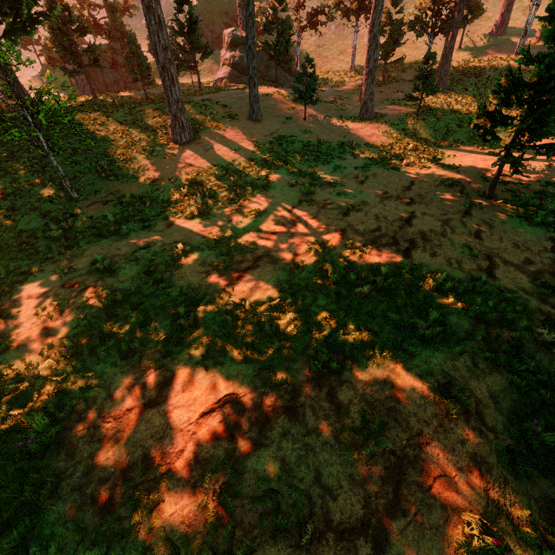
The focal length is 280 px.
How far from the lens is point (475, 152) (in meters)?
16.5

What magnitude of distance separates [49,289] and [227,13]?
40.4 metres

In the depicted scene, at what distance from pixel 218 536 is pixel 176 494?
0.81 metres

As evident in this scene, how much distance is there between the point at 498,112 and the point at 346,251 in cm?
788

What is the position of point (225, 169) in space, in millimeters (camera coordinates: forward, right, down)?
(13797, -2565, -5368)

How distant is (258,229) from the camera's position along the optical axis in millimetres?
9867

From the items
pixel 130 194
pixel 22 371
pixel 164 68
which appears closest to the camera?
pixel 22 371

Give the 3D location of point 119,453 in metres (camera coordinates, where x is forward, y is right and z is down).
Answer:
(4.54, -2.59, 2.89)

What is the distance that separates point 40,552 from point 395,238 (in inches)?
384

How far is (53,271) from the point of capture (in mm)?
8992

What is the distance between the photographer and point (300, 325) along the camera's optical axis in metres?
6.13

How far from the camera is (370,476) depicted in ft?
13.5

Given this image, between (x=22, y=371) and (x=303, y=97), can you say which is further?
(x=303, y=97)

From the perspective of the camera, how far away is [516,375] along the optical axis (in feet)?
17.5

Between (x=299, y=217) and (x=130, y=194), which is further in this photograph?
(x=130, y=194)

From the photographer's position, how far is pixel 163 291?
7.42 metres

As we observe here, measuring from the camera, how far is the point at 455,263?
7617 millimetres

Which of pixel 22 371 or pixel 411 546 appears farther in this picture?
pixel 22 371

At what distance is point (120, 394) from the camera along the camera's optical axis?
5.34 meters

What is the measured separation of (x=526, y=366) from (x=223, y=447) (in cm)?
576

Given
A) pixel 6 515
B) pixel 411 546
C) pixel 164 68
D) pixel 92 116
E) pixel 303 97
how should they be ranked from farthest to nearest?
pixel 303 97 > pixel 92 116 > pixel 164 68 > pixel 6 515 > pixel 411 546

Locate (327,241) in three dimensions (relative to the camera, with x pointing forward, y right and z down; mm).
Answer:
(8695, 1562, -1128)

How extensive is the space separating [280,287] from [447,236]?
576 cm
